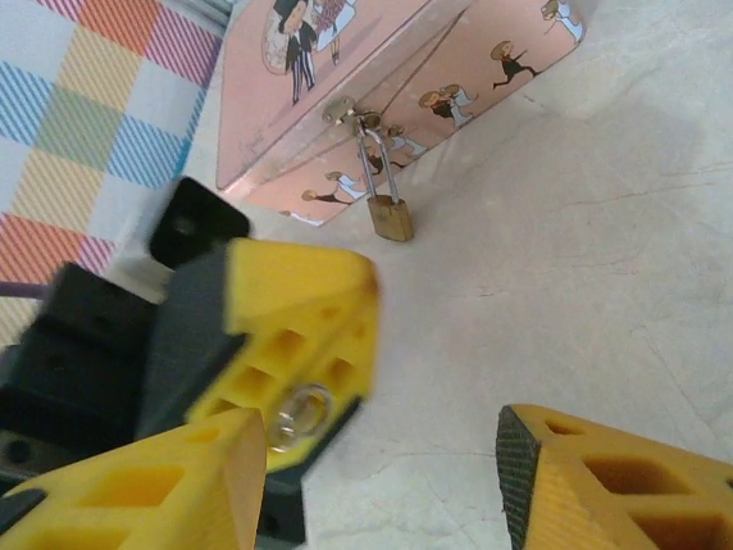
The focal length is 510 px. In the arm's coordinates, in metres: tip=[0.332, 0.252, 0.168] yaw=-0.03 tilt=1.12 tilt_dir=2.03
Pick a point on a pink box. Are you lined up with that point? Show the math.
Pink box: at (426, 27)
Going straight down, the gripper lands at: (661, 461)
Offset right in the picture ≈ -0.035 m
Offset up in the picture ≈ 0.194 m
Picture right, in the arm's axes = (cos(yaw), sin(yaw)) = (cos(-0.03), sin(-0.03)) = (1.000, -0.030)
Picture up, in the arm's axes = (-sin(yaw), cos(yaw)) = (0.030, 1.000)
Move = offset right × picture right + offset up × picture up = -0.035 × (1.000, -0.030) + 0.194 × (0.030, 1.000) = (-0.029, 0.195) m
Goal = tip + move = (0.332, 0.252) + (-0.029, 0.195) = (0.303, 0.447) m
Length of the move = √((-0.029)² + 0.195²) = 0.197 m
Lined up (within 0.02 m)? 0.197 ≥ 0.02, so no
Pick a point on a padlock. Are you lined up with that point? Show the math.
Padlock: at (392, 219)
Going straight down, the gripper lands at: (661, 461)
Offset right in the picture ≈ -0.116 m
Offset up in the picture ≈ 0.143 m
Picture right, in the arm's axes = (cos(yaw), sin(yaw)) = (cos(-0.03), sin(-0.03)) = (1.000, -0.030)
Picture up, in the arm's axes = (-sin(yaw), cos(yaw)) = (0.030, 1.000)
Move = offset right × picture right + offset up × picture up = -0.116 × (1.000, -0.030) + 0.143 × (0.030, 1.000) = (-0.112, 0.146) m
Goal = tip + move = (0.332, 0.252) + (-0.112, 0.146) = (0.220, 0.398) m
Length of the move = √((-0.112)² + 0.146²) = 0.184 m
Lined up (within 0.02 m)? 0.184 ≥ 0.02, so no
